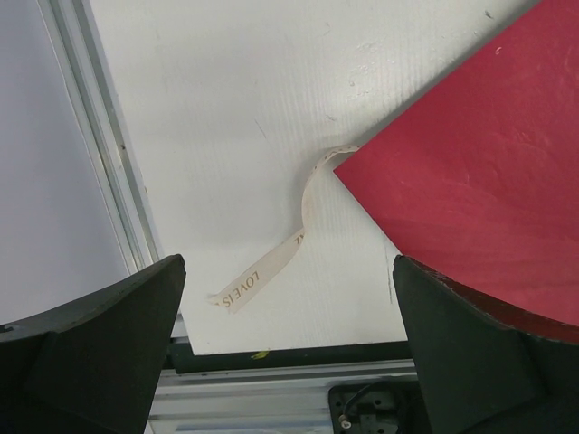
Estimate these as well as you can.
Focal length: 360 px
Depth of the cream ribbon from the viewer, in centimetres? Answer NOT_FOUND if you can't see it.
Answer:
~32.8cm
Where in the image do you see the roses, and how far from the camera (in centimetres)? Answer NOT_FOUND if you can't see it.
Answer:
NOT_FOUND
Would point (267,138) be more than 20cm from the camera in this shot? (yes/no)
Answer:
yes
